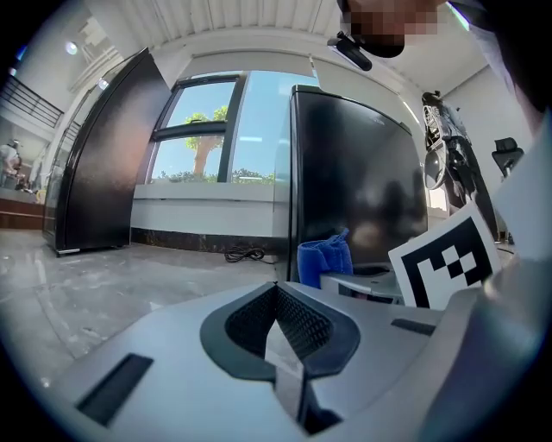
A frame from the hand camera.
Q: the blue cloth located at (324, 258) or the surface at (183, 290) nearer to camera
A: The blue cloth located at (324, 258) is closer.
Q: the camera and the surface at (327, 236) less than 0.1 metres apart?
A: No.
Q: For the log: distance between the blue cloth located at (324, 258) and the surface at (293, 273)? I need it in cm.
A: About 7 centimetres, straight-line.
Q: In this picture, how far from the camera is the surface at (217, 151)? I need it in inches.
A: Its depth is about 41 inches.
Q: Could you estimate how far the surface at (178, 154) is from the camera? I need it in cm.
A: The depth is 102 centimetres.
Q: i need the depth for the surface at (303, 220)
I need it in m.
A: 0.20 metres from the camera.
